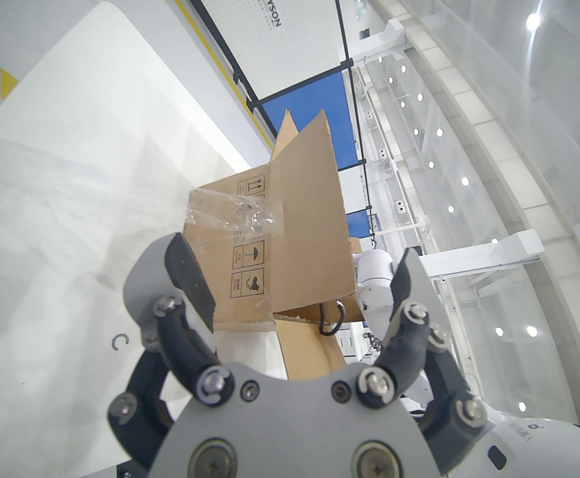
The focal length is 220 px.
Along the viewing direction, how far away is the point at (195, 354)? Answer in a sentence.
Measured from the camera, the point at (195, 354) is 7.0 centimetres away.
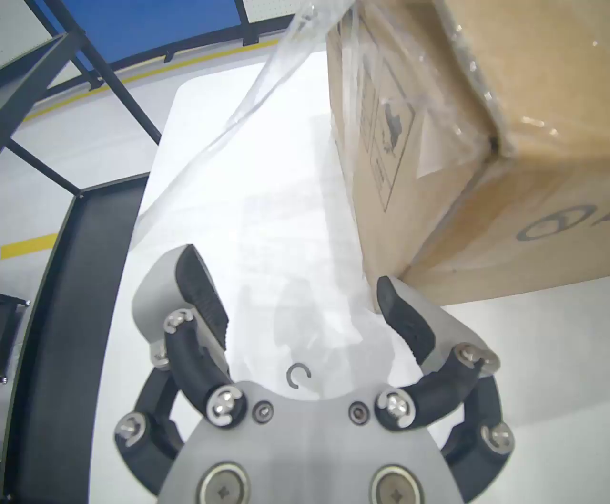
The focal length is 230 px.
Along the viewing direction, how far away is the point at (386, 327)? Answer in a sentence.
Measured from the camera, the point at (386, 327) is 17.4 centimetres away.
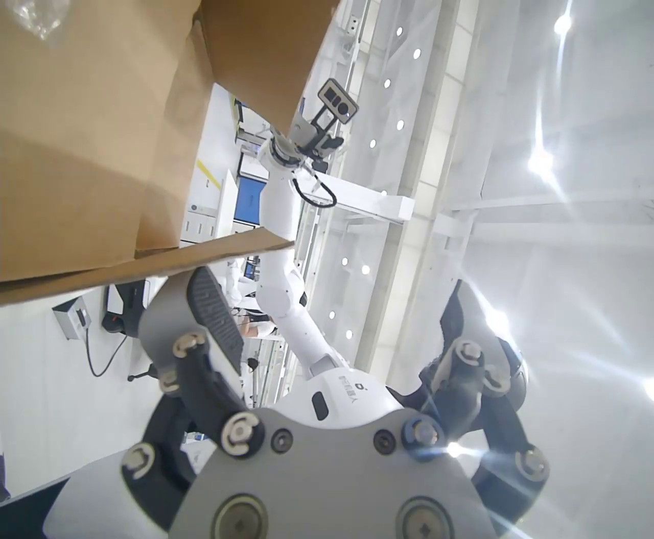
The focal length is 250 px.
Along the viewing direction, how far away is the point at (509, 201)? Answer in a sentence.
Measured from the camera, the point at (509, 201) is 395.9 centimetres away.
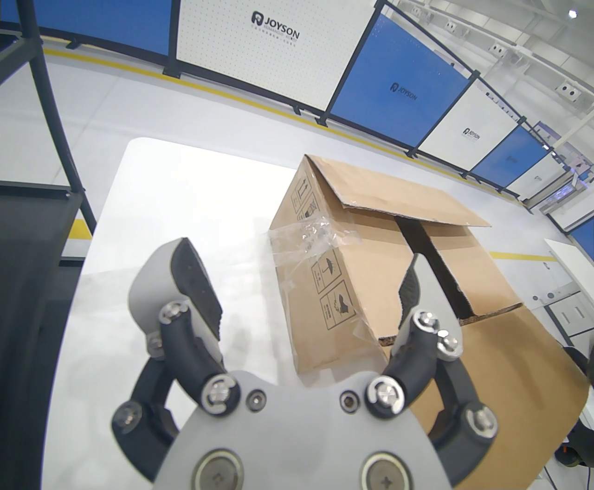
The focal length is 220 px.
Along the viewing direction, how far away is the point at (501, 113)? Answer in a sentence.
Measured from the camera, the point at (501, 113) is 264.3 centimetres away.
